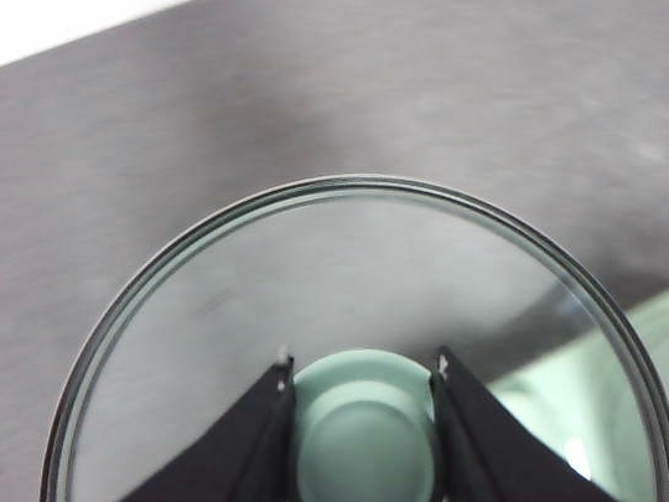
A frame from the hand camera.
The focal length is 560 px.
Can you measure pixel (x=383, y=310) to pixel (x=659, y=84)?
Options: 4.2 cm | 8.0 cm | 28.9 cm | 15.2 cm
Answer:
28.9 cm
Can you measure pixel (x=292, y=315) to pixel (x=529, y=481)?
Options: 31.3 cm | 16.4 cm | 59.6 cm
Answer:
31.3 cm
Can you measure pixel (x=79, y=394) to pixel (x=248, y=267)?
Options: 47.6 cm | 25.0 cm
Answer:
25.0 cm
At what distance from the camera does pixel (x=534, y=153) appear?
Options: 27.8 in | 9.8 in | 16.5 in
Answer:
16.5 in
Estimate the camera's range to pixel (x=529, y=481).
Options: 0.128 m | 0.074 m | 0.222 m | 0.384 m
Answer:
0.074 m
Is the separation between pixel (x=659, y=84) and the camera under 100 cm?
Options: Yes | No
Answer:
Yes
